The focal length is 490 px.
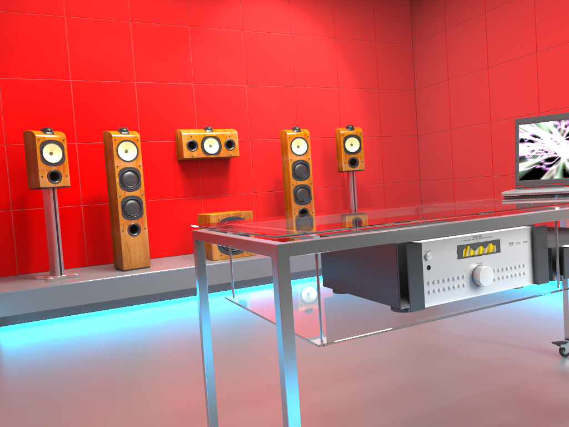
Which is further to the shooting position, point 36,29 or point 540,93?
point 540,93

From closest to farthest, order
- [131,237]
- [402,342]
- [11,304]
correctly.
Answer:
[402,342] < [11,304] < [131,237]

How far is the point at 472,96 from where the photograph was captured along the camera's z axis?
4.73 meters

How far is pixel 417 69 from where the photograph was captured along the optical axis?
17.6 feet

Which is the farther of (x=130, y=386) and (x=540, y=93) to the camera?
(x=540, y=93)

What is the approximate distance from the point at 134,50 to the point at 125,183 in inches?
50.1

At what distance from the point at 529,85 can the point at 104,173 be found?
364cm

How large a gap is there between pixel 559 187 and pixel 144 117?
11.0ft

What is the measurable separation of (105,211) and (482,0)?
12.6ft

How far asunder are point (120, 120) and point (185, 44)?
0.89 metres

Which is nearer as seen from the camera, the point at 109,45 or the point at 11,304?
the point at 11,304

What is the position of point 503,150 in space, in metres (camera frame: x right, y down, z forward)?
(1.98, -0.57, 4.46)

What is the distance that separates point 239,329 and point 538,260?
1881 millimetres

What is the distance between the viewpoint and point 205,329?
1344 millimetres

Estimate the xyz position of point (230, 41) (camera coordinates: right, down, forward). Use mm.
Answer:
(-490, -1565, 4499)

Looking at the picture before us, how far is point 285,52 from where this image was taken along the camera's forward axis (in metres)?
4.74

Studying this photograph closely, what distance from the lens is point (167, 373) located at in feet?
7.07

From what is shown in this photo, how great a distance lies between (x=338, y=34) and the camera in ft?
16.4

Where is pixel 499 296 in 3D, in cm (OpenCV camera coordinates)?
(51, 20, 118)

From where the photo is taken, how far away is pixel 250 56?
4588mm

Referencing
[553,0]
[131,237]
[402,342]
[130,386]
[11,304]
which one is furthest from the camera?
[553,0]

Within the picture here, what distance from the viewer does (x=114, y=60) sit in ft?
13.3

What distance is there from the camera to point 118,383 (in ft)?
6.81
